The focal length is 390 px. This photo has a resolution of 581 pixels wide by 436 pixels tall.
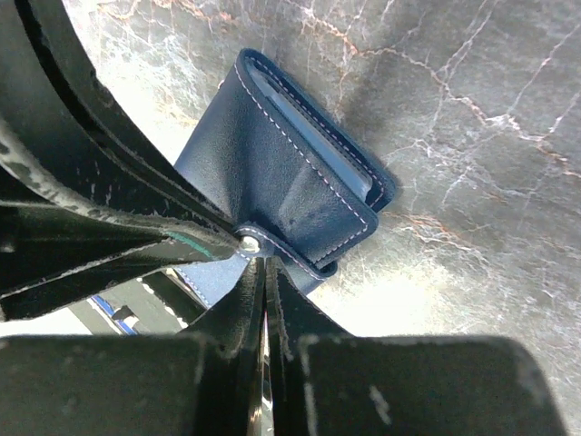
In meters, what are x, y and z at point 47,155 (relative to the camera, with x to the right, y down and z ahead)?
(-0.039, -0.010, 0.061)

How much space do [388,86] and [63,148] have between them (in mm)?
96

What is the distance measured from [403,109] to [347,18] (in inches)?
1.31

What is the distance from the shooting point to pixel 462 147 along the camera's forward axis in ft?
0.40

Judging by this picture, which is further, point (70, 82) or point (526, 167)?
point (526, 167)

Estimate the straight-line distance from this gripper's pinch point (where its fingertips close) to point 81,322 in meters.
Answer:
0.27

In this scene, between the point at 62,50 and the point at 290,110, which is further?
the point at 290,110

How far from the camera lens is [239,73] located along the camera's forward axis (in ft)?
0.42

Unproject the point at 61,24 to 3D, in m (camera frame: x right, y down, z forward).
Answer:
(-0.046, -0.039, 0.077)

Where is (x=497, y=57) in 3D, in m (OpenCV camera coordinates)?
(0.055, -0.043, 0.107)

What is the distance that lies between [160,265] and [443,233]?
0.324 feet

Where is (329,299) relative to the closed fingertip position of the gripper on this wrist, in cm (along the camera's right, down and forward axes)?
(2.6, 1.8, 2.5)

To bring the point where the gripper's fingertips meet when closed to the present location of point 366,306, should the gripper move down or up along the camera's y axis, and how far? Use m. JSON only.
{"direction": "down", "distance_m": 0.019}

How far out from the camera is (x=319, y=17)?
0.13 m

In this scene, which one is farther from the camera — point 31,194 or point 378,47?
point 378,47

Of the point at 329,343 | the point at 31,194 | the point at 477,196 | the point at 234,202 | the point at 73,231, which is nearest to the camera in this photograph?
the point at 329,343

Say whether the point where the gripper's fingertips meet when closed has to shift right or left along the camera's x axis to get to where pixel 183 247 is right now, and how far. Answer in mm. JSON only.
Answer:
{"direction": "left", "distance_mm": 27}

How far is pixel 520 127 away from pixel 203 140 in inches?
4.02

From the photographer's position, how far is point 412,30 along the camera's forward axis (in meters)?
0.12

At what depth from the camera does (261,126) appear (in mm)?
128

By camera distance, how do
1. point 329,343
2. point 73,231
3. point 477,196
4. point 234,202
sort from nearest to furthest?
point 329,343 → point 73,231 → point 477,196 → point 234,202

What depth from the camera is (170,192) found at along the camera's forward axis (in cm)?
11.1

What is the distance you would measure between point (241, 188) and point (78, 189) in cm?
7.4

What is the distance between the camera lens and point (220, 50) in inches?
5.98

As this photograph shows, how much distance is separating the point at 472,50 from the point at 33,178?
111mm

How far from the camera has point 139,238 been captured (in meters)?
0.12

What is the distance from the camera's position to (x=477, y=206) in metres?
0.12
